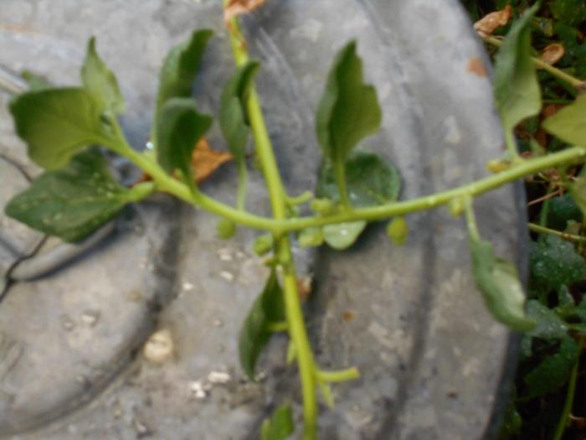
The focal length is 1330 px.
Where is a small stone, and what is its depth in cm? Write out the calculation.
Position in the image: (159, 347)
Endpoints: (151, 361), (167, 328)
Apparent span = √((167 - 151)² + (361 - 328)²) = 37 px
Real span ≈ 1.7 cm
Distance from the camera = focal length × real span / apparent span = 1330 × 1.7 / 37 = 61.1 cm
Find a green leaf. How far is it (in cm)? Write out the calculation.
Position in the image: (70, 199)
Endpoints: (8, 215), (117, 183)
Apparent span = √((117 - 8)² + (215 - 183)²) = 114 px
Real span ≈ 5.2 cm
Distance from the camera = focal length × real span / apparent span = 1330 × 5.2 / 114 = 60.7 cm
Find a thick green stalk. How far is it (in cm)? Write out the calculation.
Position in the image: (281, 244)
Endpoints: (224, 2), (315, 438)
Apparent span = √((315 - 224)² + (438 - 2)²) = 445 px
Real span ≈ 20.0 cm
Distance from the camera = focal length × real span / apparent span = 1330 × 20.0 / 445 = 59.8 cm
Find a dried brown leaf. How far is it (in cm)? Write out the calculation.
Position in the image: (207, 160)
Endpoints: (195, 180), (216, 150)
Apparent span = √((216 - 195)² + (180 - 150)²) = 37 px
Real span ≈ 1.8 cm
Distance from the camera = focal length × real span / apparent span = 1330 × 1.8 / 37 = 64.7 cm
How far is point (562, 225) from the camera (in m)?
0.95
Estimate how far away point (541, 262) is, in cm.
84.1
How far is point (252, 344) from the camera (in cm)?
59.7
